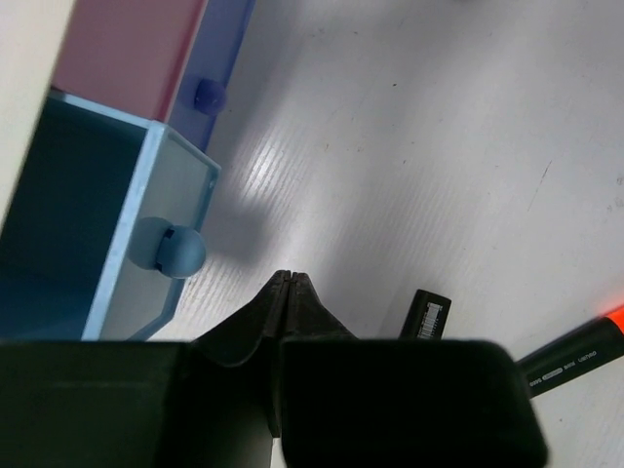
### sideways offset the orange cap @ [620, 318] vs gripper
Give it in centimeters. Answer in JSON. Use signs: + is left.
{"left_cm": -21.5}

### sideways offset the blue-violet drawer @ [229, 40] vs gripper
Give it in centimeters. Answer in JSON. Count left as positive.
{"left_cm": 4.2}

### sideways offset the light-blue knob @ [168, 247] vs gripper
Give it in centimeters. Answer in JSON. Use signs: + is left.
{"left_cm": 4.0}

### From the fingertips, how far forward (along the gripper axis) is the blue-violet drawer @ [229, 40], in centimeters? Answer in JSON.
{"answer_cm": 15.8}

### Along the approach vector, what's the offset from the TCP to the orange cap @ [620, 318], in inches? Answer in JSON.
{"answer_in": 1.5}

